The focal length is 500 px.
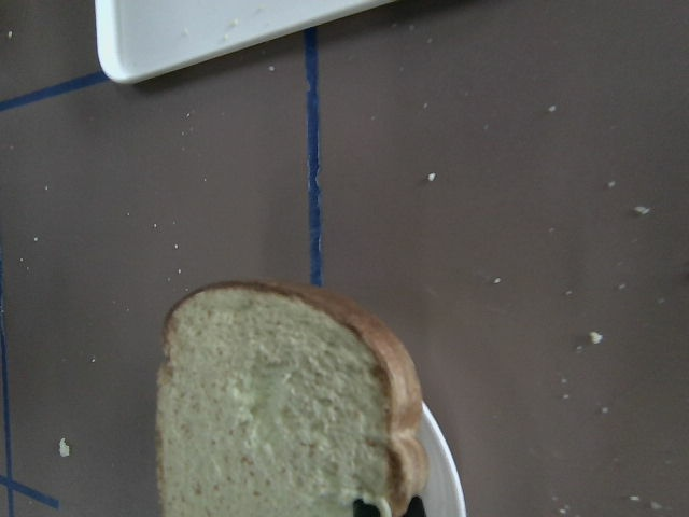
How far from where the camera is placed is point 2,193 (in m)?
0.54

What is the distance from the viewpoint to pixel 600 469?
25.1 cm

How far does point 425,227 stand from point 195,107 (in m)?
0.21

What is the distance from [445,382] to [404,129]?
0.497 ft

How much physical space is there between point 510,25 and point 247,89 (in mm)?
183

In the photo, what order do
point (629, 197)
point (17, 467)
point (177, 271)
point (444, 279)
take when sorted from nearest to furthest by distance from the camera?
1. point (629, 197)
2. point (444, 279)
3. point (177, 271)
4. point (17, 467)

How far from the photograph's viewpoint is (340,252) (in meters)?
0.32

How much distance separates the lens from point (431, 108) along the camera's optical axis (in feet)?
0.95

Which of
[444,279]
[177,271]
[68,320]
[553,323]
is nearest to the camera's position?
[553,323]

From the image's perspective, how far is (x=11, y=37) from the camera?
515 mm

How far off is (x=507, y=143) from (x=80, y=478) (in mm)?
492

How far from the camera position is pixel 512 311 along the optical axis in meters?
0.27

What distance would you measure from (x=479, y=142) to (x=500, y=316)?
0.315 feet

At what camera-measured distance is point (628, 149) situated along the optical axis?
0.782 ft

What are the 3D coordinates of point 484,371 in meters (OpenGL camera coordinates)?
(0.078, -0.064, -0.279)

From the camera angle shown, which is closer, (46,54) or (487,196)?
(487,196)

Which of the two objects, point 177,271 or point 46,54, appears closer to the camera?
point 177,271

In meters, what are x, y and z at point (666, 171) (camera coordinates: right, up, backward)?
(0.149, 0.040, -0.231)

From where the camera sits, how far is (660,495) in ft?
0.78

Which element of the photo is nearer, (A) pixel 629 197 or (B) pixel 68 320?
(A) pixel 629 197

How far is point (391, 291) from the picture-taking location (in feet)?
1.00

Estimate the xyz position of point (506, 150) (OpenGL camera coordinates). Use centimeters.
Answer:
(8.6, 5.7, -26.8)

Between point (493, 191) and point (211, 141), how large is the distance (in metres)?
0.22
